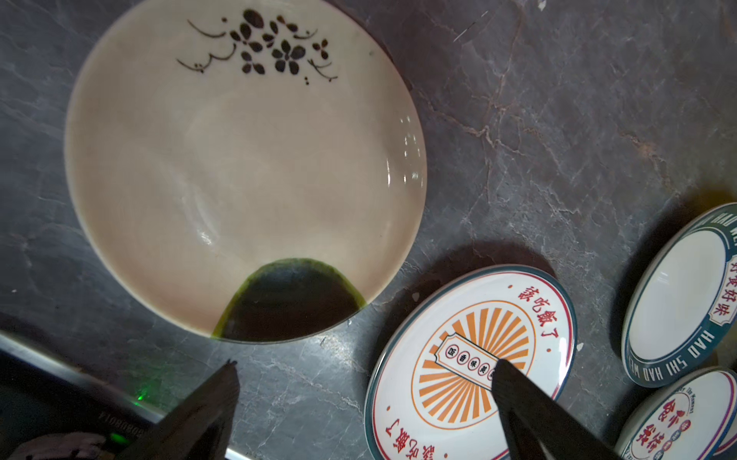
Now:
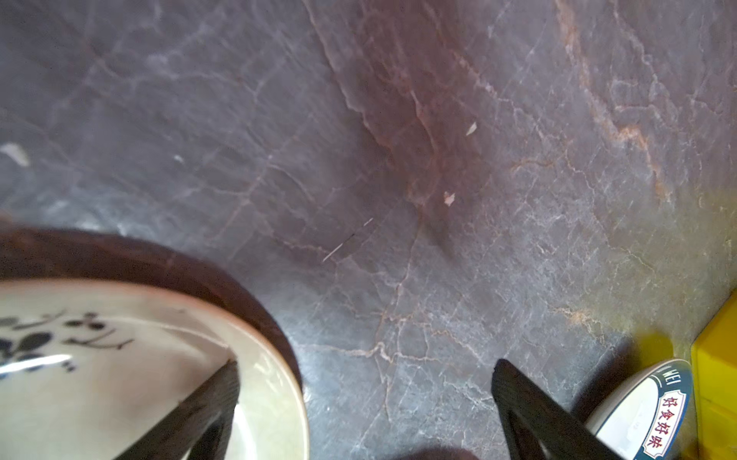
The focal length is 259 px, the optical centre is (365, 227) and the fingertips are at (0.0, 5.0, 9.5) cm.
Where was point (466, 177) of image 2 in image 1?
out of view
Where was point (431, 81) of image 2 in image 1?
out of view
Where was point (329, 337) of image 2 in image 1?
[453, 110]
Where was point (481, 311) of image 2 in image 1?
[562, 118]
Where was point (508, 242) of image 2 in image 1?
[585, 55]
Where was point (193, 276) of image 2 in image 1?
[378, 35]
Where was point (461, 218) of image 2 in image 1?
[550, 24]
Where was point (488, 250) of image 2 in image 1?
[569, 60]
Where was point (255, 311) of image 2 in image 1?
[410, 74]
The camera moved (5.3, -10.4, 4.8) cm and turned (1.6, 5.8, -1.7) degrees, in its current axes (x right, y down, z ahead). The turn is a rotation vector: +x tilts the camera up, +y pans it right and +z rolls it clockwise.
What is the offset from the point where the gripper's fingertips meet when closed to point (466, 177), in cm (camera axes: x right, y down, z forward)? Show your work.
Match in image 1: out of view, so can't triangulate
Depth ≈ 11.8 cm
Right of the camera = (x - centre x) × depth / focal length = (466 - 365) × 11.8 / 259 = 4.6 cm
Down from the camera = (y - centre y) × depth / focal length = (177 - 227) × 11.8 / 259 = -2.3 cm
Offset = (right, down, depth) - fingertips = (4.6, -2.3, 11.8) - (0.0, 5.0, 9.5) = (4.6, -7.3, 2.3) cm
Between the fingers? no
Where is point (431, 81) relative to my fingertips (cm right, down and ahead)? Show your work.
Match in image 1: out of view, so can't triangulate
Depth ≈ 10.1 cm
Right of the camera ≈ 2.6 cm
Down from the camera ≈ -5.4 cm
Offset = (right, down, depth) - fingertips = (2.6, -5.4, 10.1) - (0.0, 5.0, 9.5) = (2.6, -10.4, 0.6) cm
Between the fingers? no
